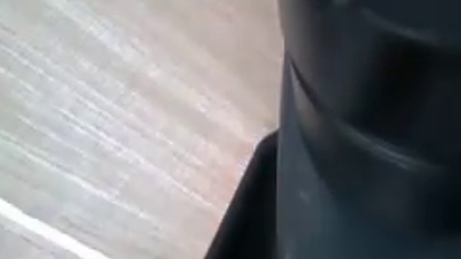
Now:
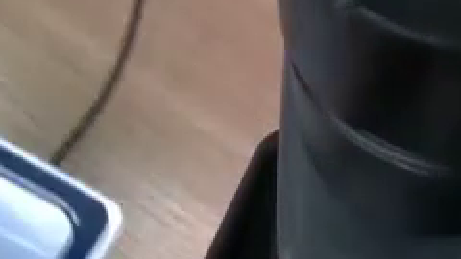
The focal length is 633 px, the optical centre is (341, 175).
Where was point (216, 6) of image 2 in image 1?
out of view
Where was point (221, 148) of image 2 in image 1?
out of view
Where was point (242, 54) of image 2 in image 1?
out of view
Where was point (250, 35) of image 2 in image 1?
out of view
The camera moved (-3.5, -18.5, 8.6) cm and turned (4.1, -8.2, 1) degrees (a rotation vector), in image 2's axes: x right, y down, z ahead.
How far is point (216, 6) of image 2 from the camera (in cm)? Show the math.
In image 1: out of view, so can't triangulate
Depth ≈ 40.7 cm
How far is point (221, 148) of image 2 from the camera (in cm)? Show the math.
In image 1: out of view, so can't triangulate
Depth ≈ 38.6 cm
